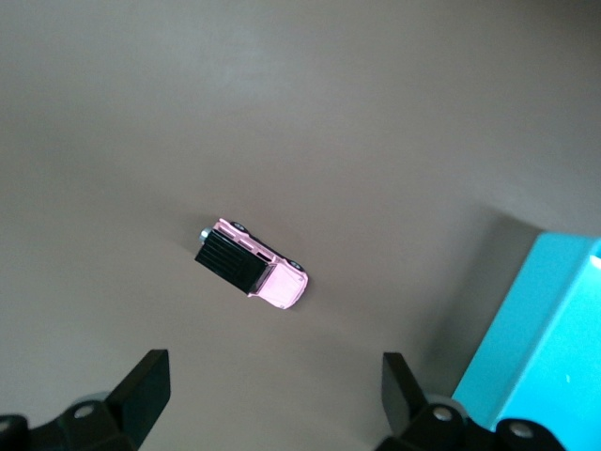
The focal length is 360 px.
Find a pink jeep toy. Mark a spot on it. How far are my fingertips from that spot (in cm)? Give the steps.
Where the fingertips would meet: pixel (278, 359), depth: about 16.4 cm
Pink jeep toy: pixel (230, 253), depth: about 39.1 cm
Forward = object depth - fingertip depth = 39.1 - 16.4 = 22.7 cm
Right of the fingertips: about -6.7 cm
Down from the fingertips: about -3.2 cm
Distance = sqrt(forward^2 + right^2 + down^2) = sqrt(22.7^2 + (-6.7)^2 + (-3.2)^2) = 23.9 cm
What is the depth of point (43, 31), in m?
0.42
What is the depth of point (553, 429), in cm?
44.1
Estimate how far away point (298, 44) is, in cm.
40.0
